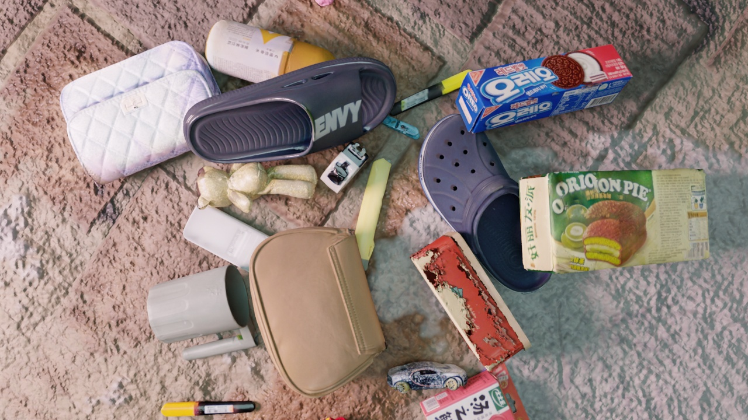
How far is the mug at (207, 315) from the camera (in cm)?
69.6
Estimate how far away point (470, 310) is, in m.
0.637
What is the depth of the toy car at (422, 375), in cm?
69.8
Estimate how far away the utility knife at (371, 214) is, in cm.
71.6
